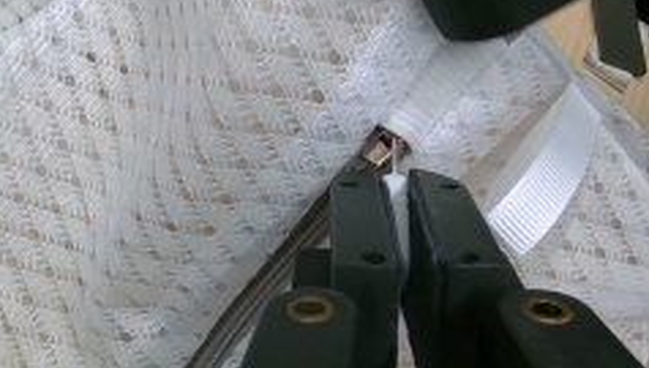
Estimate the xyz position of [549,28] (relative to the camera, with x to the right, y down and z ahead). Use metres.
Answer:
(0.089, -0.061, 0.232)

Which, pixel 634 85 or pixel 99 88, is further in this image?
pixel 634 85

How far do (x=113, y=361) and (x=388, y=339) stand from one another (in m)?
0.074

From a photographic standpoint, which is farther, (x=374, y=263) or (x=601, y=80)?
(x=601, y=80)

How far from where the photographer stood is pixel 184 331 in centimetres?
12.5

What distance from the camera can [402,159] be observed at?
0.417 ft

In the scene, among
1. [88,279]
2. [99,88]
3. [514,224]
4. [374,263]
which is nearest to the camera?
[374,263]

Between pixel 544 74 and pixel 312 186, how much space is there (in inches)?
2.29

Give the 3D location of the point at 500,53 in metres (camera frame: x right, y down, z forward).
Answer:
(0.038, -0.028, 0.128)

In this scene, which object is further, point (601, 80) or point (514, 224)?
point (601, 80)

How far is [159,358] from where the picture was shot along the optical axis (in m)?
0.121

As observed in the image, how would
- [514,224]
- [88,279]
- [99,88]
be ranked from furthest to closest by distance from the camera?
[99,88], [88,279], [514,224]

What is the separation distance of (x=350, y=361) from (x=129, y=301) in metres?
0.078

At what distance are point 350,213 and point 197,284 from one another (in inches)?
1.81

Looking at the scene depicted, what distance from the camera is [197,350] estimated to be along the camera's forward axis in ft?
0.406

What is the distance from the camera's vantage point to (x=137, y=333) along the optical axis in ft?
0.405

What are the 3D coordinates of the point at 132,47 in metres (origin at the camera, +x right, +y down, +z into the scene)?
(-0.050, -0.035, 0.159)

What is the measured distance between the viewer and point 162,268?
12.9 centimetres

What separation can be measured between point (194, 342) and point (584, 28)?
0.201 m

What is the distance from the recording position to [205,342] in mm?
124

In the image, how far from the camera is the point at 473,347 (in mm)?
76

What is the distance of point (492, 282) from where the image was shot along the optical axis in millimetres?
77
